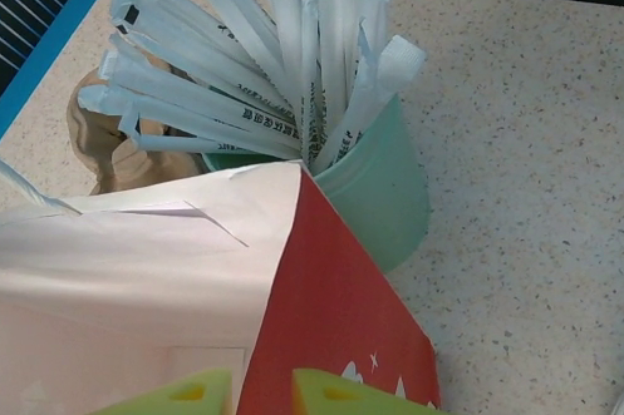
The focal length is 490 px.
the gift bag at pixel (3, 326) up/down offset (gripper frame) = down: 85 millimetres
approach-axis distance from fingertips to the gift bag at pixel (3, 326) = 120 millimetres
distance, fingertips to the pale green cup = 182 millimetres
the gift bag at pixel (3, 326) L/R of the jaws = left
